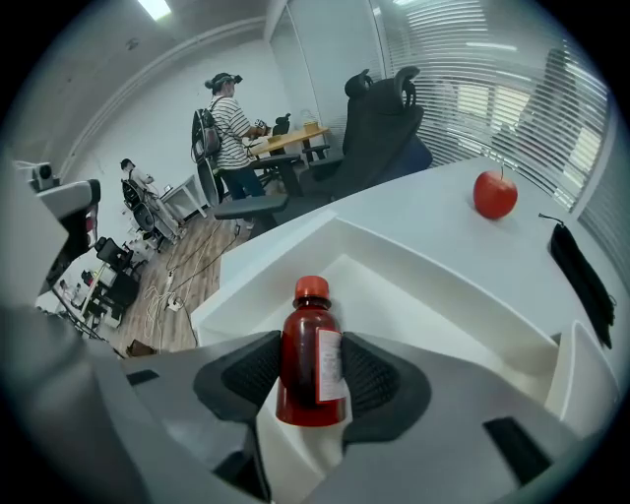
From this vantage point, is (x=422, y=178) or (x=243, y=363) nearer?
(x=243, y=363)

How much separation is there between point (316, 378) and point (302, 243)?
106mm

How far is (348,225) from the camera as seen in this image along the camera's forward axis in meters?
0.132

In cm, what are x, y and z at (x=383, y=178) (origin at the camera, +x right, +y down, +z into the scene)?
(21.0, -23.9, 40.7)

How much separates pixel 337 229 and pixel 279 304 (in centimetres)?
9.5

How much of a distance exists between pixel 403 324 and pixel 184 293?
1.984m

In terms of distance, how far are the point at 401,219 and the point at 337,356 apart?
7.85 inches

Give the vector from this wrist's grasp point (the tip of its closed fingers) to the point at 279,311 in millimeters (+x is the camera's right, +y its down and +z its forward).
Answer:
(-29, 3, 37)

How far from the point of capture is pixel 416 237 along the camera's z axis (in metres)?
0.173

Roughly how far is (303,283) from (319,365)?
62mm

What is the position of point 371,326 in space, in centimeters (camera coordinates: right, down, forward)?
(4.8, 5.9, 11.5)

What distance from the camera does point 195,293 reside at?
1299 mm

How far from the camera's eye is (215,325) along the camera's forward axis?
0.109m

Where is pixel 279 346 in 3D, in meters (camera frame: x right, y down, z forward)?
(-0.027, 0.068, 0.100)

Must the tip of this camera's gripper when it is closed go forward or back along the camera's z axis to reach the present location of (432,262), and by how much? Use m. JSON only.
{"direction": "back", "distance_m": 0.023}

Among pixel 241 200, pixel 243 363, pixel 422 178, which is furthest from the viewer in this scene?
pixel 241 200

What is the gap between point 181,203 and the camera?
2328mm

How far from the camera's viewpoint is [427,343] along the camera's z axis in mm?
92

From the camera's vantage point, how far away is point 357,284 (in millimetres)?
143

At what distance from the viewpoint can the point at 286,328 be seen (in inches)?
4.09

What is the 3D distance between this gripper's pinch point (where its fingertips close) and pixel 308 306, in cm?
1.5

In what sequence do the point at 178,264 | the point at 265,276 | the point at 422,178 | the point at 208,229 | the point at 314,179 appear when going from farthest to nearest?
1. the point at 208,229
2. the point at 178,264
3. the point at 314,179
4. the point at 422,178
5. the point at 265,276

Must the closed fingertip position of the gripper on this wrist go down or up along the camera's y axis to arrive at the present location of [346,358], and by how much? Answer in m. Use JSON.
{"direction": "down", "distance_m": 0.019}

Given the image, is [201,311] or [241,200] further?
[241,200]

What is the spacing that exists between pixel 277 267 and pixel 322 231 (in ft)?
0.172

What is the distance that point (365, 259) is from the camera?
0.142 m

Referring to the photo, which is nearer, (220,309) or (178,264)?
(220,309)
